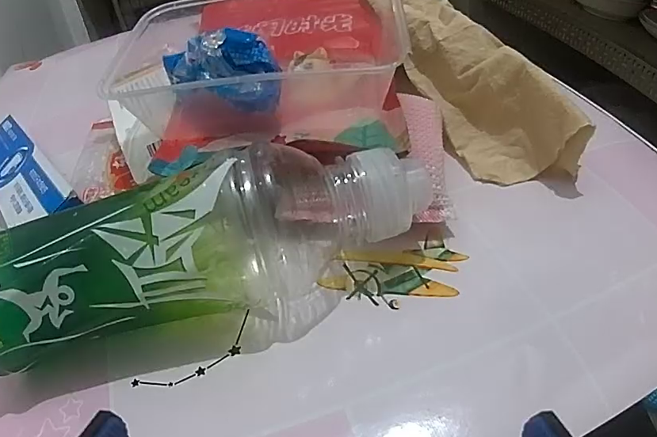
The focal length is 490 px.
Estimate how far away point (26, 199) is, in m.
0.25
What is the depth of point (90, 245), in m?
0.17
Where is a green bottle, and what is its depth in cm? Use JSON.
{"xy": [241, 229], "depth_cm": 18.2}
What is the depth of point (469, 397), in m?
0.18
